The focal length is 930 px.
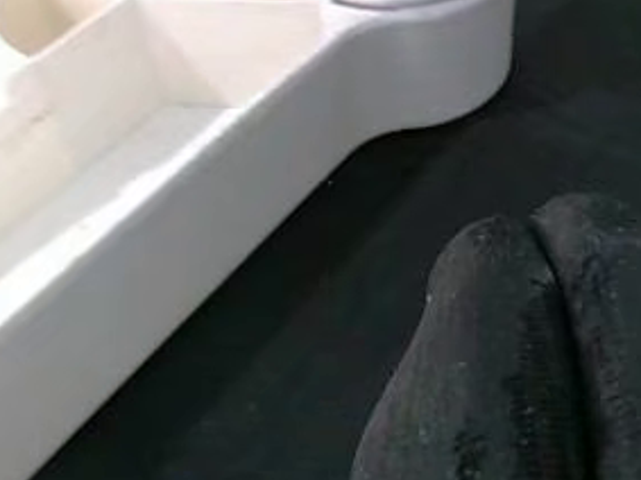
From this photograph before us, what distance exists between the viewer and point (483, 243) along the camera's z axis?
0.085 m

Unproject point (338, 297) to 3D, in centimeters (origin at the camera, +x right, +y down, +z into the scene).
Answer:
(0.4, 1.2, 20.5)

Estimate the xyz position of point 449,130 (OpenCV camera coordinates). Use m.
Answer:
(0.033, -0.028, 0.235)

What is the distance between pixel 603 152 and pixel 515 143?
0.022m

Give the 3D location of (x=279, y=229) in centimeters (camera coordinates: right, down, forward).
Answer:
(-0.9, -0.3, 22.1)

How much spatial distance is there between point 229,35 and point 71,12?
72 mm

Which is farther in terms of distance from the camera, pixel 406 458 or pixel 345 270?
pixel 345 270

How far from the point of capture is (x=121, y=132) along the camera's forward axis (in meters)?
0.248

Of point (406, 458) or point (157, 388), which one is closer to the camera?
point (406, 458)

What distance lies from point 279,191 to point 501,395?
0.492ft

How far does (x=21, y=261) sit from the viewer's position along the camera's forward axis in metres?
0.232

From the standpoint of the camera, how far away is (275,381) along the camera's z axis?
0.632 feet

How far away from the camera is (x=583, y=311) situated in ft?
0.237

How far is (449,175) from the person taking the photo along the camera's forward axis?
0.734 feet

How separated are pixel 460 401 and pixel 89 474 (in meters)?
0.132

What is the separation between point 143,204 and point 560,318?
0.118 meters

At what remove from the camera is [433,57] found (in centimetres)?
21.9

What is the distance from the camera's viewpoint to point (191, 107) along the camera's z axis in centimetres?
25.5

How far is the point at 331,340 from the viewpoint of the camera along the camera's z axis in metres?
0.197

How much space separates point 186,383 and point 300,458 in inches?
1.18

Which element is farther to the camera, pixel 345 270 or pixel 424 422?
pixel 345 270
